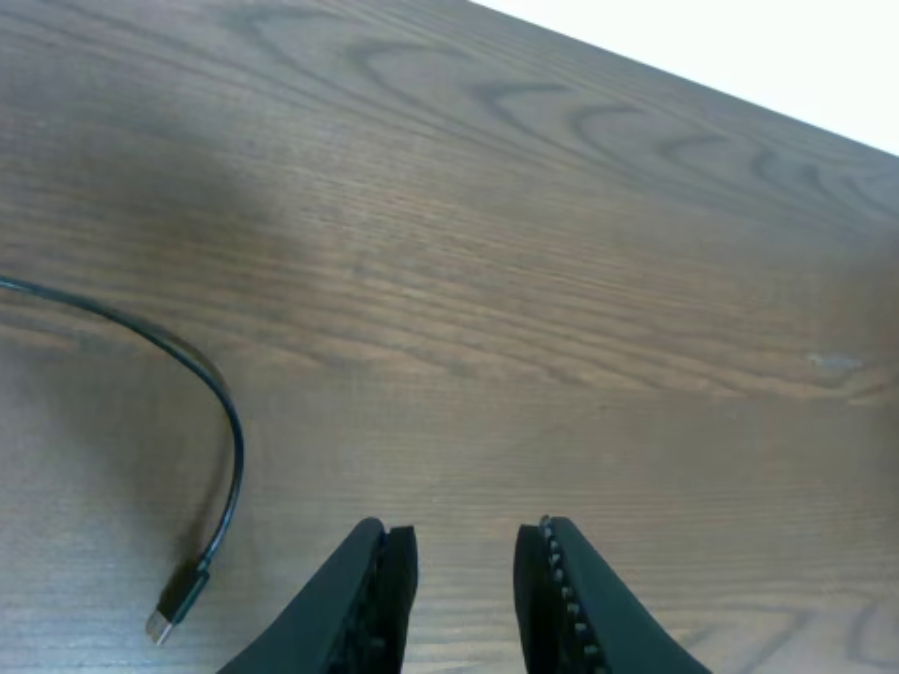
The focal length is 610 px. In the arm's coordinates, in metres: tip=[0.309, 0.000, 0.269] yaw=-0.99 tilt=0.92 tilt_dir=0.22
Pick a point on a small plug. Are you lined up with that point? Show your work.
Small plug: at (190, 579)
Spot straight below the gripper: (242, 570)
Error right in the image: about -0.026 m
Error up in the image: about -0.005 m
Image right, in the arm's axes = (cos(yaw), sin(yaw)) = (cos(-0.99), sin(-0.99)) = (0.549, -0.836)
Image up, in the arm's axes = (-sin(yaw), cos(yaw)) = (0.836, 0.549)
Move = error right * image right + error up * image up = -0.026 * (0.549, -0.836) + (-0.005) * (0.836, 0.549) = (-0.018, 0.019) m
Target = tip + move = (0.309, 0.000) + (-0.018, 0.019) = (0.291, 0.019) m
Distance to move = sqrt((-0.018)^2 + 0.019^2) = 0.026 m
Lined up (within 0.02 m)? 0.026 >= 0.02, so no
